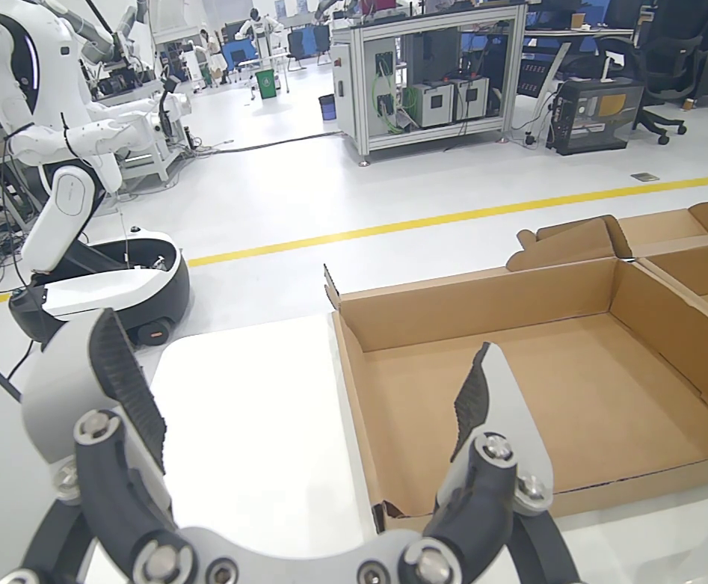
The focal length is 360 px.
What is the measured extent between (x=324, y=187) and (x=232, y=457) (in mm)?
2638

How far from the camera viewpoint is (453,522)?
0.069 meters

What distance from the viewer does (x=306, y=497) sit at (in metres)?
0.294

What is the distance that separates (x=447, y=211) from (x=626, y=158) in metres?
1.444

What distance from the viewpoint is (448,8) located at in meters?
2.794

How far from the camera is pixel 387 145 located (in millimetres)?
3079

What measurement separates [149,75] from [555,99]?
3.792 m

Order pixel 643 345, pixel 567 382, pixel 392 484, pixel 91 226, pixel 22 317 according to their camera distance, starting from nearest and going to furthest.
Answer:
1. pixel 392 484
2. pixel 567 382
3. pixel 643 345
4. pixel 22 317
5. pixel 91 226

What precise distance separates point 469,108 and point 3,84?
3.037m

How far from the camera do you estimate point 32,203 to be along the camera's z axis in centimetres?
268.4

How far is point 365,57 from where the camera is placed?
2.714m

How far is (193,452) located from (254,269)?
5.563ft

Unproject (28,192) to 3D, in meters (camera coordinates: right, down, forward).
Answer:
(-2.632, -0.843, 2.526)

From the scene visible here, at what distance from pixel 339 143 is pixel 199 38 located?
4171mm

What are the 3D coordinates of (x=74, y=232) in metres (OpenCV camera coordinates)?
(-1.102, -0.246, 1.267)

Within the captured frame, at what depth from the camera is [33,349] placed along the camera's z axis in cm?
152.5

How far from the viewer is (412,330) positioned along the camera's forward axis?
422 millimetres

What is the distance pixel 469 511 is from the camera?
69 mm

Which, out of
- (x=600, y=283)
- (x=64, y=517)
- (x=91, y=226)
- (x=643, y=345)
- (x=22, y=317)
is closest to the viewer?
(x=64, y=517)

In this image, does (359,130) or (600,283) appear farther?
(359,130)

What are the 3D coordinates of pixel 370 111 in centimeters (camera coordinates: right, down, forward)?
(12.0, -140.8, 295.5)

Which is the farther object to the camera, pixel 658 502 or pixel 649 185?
pixel 649 185

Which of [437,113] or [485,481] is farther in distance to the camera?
[437,113]
